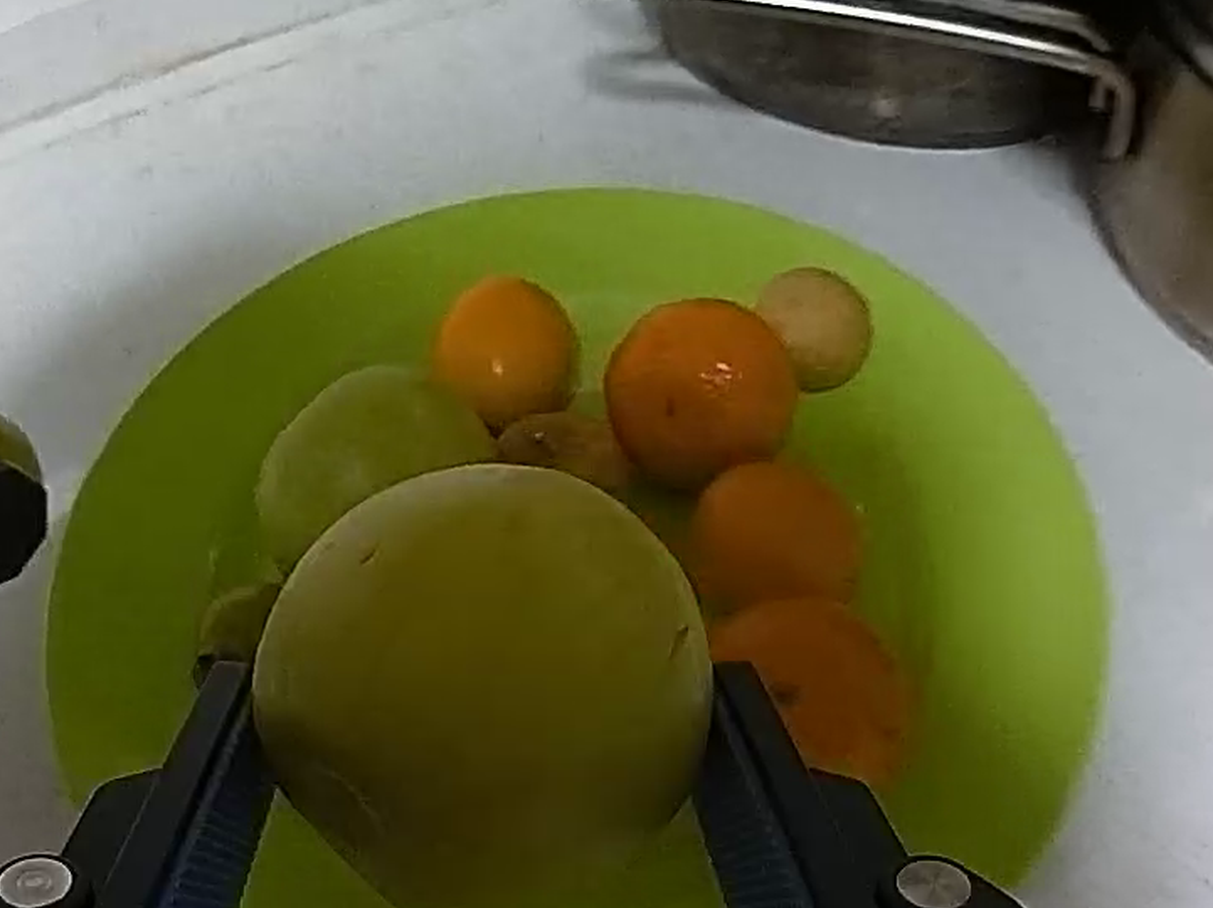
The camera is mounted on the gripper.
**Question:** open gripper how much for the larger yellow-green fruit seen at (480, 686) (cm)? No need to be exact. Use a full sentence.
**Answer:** Measured across, the larger yellow-green fruit seen at (480, 686) comes to 5 centimetres.

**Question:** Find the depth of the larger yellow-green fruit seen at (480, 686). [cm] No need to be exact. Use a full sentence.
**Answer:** The larger yellow-green fruit seen at (480, 686) is at a depth of 9 centimetres.

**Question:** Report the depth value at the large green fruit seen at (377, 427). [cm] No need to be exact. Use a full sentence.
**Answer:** The camera sees the large green fruit seen at (377, 427) at a depth of 19 centimetres.

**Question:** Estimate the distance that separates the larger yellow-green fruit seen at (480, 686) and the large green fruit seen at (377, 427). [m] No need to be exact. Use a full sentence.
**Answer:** As the crow flies, the larger yellow-green fruit seen at (480, 686) to the large green fruit seen at (377, 427) is 0.10 metres.

